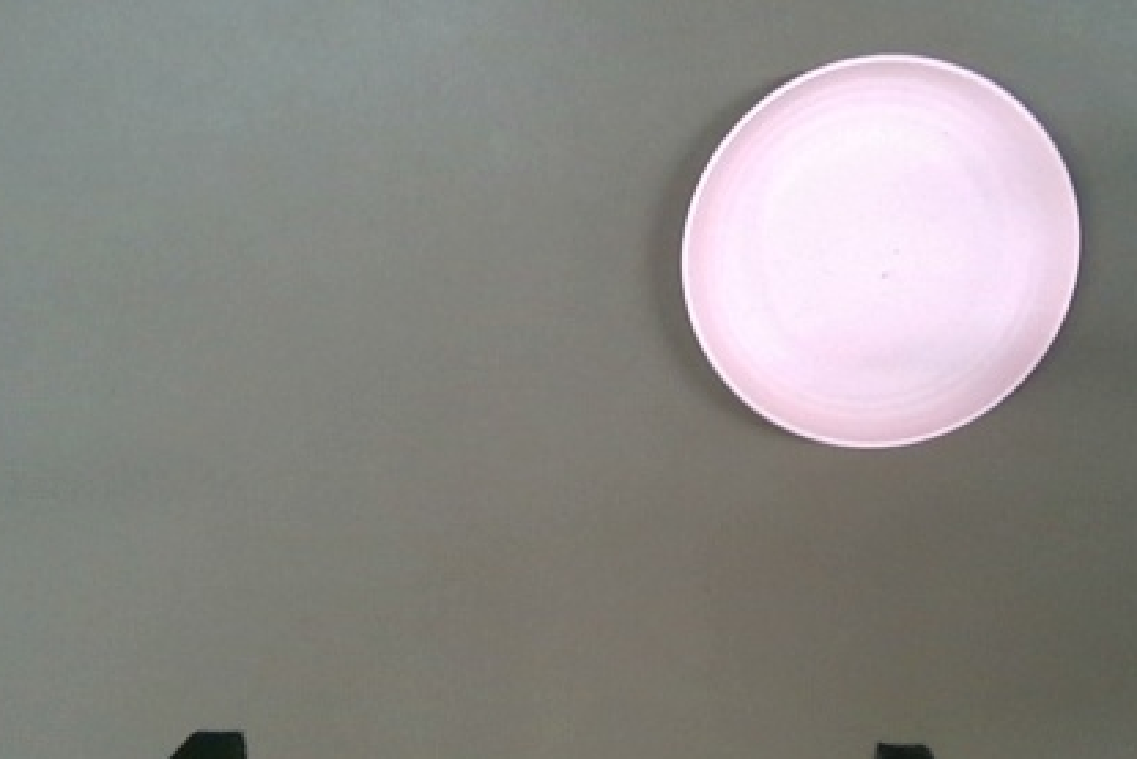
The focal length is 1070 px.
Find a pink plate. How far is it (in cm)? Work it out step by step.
Position in the image: (886, 253)
Edges: (680, 252), (1080, 252)
Span in the image = 1080 - 680 = 400 px
Real span ≈ 20.0 cm
Distance from the camera = focal length × real span / span in the image = 1070 × 20.0 / 400 = 53.5 cm
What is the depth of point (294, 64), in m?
0.548
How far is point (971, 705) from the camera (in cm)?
63.0
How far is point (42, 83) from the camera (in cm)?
55.8
